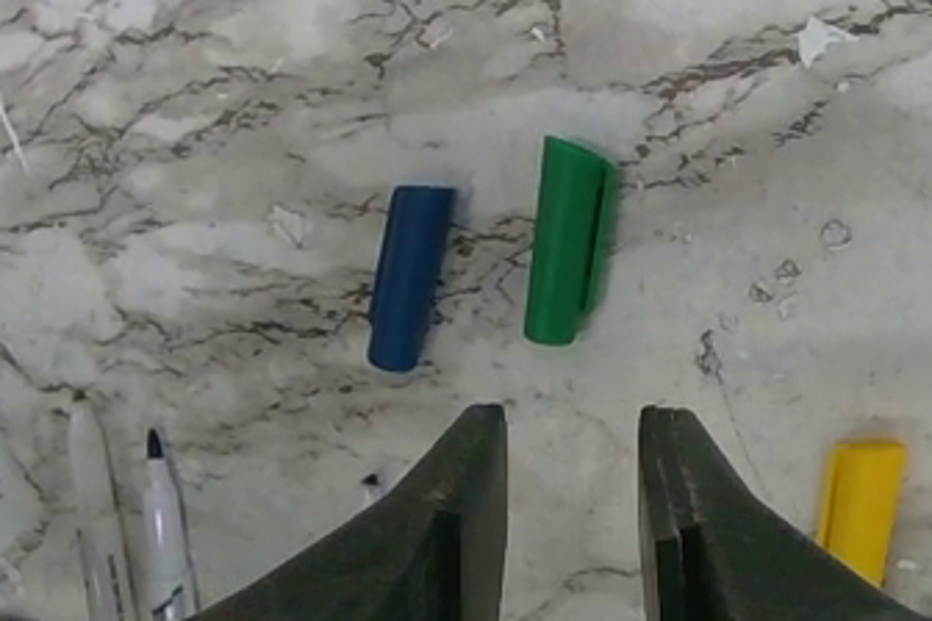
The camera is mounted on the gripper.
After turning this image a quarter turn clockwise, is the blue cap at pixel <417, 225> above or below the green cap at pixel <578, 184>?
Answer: Above
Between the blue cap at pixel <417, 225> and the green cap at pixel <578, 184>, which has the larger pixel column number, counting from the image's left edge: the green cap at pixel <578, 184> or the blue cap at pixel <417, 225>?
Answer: The green cap
